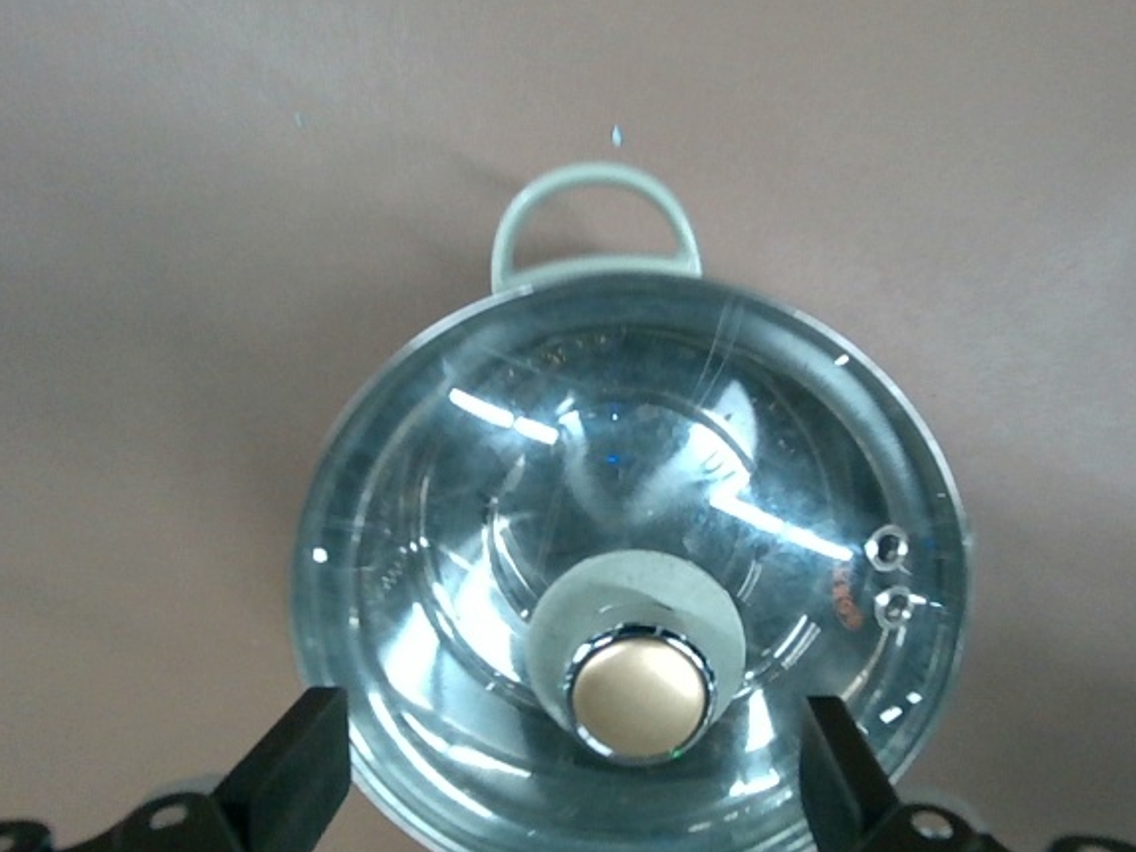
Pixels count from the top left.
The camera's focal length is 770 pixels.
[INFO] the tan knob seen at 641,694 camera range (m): 0.217
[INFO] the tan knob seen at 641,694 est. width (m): 0.039
